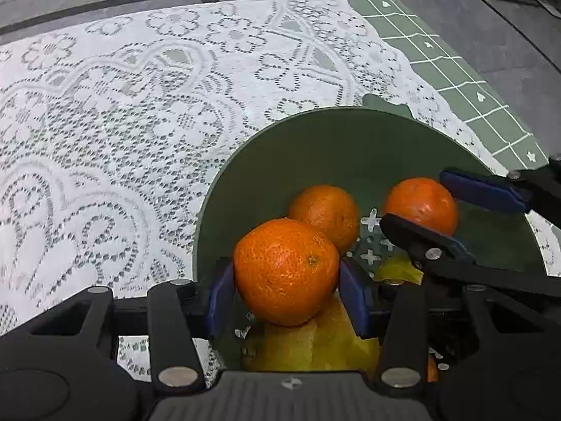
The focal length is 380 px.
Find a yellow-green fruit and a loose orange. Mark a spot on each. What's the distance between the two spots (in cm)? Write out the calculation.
Yellow-green fruit: at (315, 343), depth ~ 15.7 cm
Loose orange: at (325, 211), depth ~ 22.3 cm
Offset in the image plane ~ 5.5 cm
Depth offset = 22.3 - 15.7 = 6.6 cm
Distance = sqrt(offset in the image plane**2 + depth offset**2) = sqrt(5.5**2 + 6.6**2) = 8.6 cm
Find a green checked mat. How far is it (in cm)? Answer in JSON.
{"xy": [457, 82], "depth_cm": 42.2}
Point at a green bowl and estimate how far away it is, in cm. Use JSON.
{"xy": [340, 127], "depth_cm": 22.3}
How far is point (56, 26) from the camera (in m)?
0.956
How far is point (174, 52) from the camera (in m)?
0.340
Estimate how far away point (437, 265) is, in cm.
14.5
